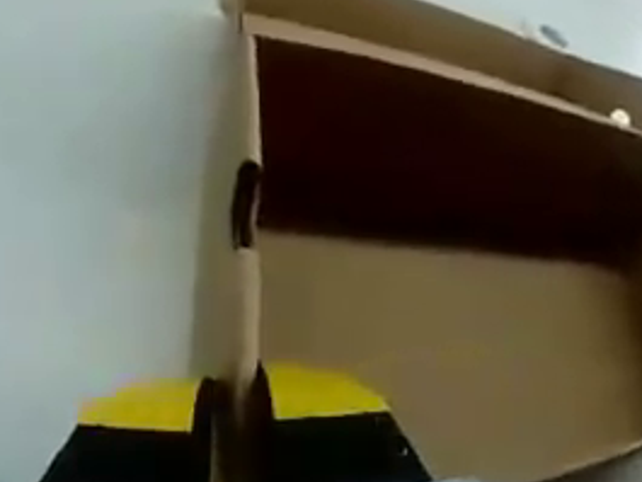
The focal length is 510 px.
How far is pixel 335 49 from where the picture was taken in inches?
7.24

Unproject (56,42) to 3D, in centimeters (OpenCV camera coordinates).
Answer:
(-15.5, -11.5, 25.8)

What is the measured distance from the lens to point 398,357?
0.225m

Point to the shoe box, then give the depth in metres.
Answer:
(485,287), 0.264 metres

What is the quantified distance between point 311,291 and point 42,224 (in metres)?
0.121

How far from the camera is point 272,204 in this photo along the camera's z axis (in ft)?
0.789

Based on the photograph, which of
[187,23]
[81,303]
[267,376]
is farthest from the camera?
[187,23]

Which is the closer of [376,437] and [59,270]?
[376,437]

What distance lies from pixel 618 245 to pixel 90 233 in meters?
0.331

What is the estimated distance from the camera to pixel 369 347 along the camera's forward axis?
222mm

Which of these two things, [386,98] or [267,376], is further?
[386,98]

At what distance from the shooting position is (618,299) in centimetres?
30.0

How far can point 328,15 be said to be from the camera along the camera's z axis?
31.5 centimetres

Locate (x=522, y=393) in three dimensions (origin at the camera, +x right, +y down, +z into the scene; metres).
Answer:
(0.103, 0.079, 0.238)

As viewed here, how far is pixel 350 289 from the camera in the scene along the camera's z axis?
23.3 centimetres

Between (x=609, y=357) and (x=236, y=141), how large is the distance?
0.847ft

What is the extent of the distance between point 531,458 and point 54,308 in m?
0.226

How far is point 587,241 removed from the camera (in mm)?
310
